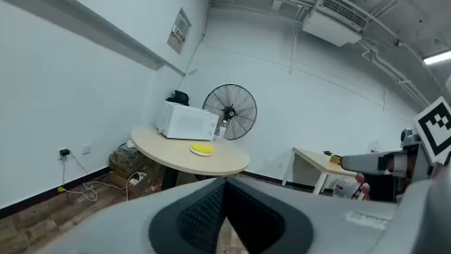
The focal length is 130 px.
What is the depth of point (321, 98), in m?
2.188
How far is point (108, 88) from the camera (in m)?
1.078
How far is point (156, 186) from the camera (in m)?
1.488
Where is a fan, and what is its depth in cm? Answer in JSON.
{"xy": [230, 101], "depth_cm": 185.9}
